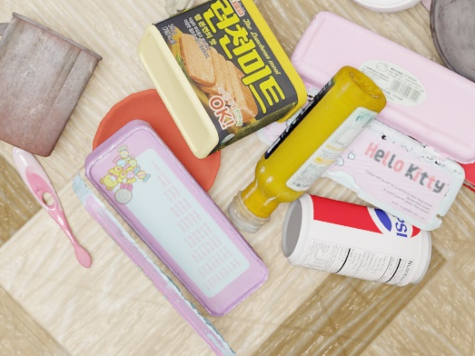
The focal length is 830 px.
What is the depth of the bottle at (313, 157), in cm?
77.9
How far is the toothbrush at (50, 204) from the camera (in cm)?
78.9
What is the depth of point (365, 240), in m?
0.781
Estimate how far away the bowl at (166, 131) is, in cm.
79.7
